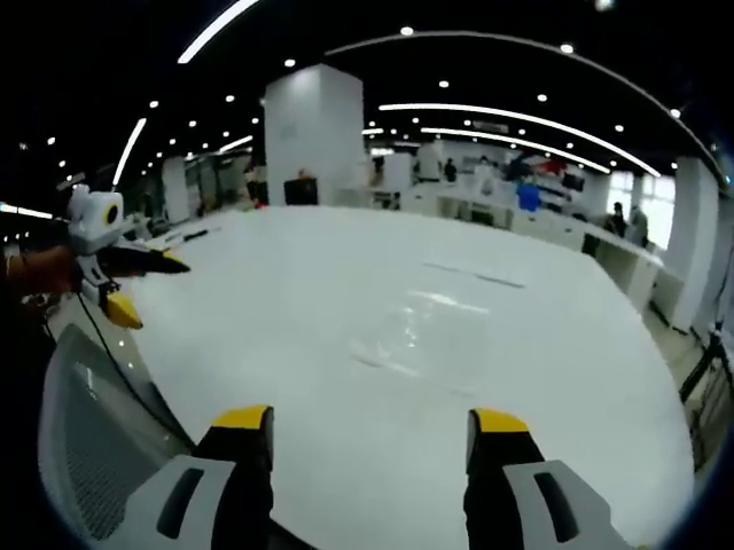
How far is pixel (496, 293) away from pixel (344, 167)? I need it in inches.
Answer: 109.4 in
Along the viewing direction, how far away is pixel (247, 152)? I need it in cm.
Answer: 388.9 cm
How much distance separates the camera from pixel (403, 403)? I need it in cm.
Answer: 25.0 cm
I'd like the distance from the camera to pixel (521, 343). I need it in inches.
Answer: 12.9 in
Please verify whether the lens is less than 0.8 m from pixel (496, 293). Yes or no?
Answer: Yes
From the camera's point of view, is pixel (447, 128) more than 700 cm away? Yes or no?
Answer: No
